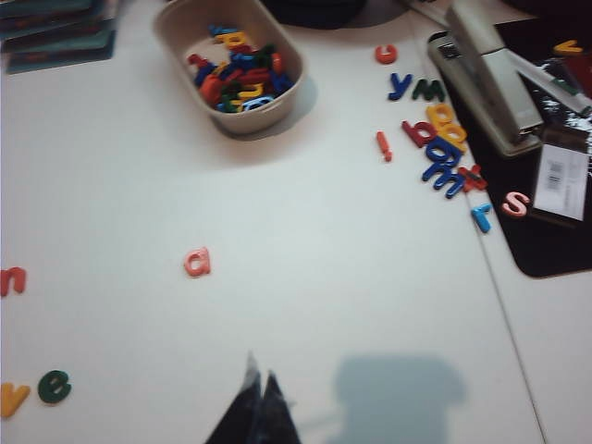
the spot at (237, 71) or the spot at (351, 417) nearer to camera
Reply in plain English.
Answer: Of the two, the spot at (237, 71) and the spot at (351, 417), the one nearest the camera is the spot at (351, 417).
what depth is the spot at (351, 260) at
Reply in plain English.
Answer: The scene depth at the spot at (351, 260) is 36.0 centimetres.
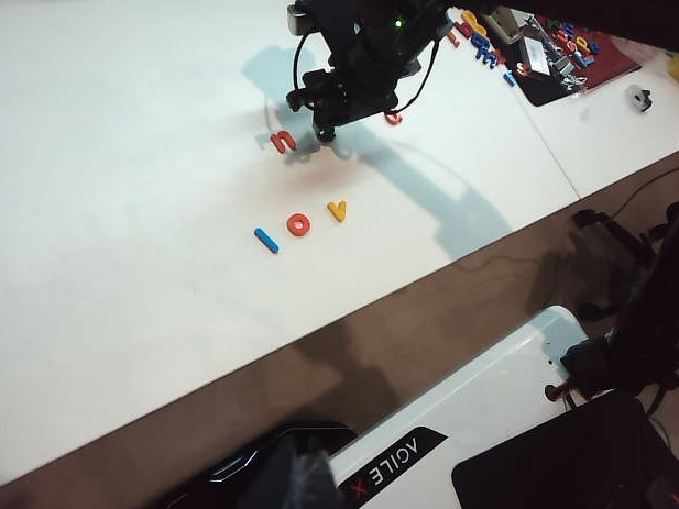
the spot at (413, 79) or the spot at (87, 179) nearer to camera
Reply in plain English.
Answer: Of the two, the spot at (413, 79) and the spot at (87, 179), the one nearest the camera is the spot at (87, 179).
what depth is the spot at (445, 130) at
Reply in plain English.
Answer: The scene depth at the spot at (445, 130) is 68.9 centimetres.
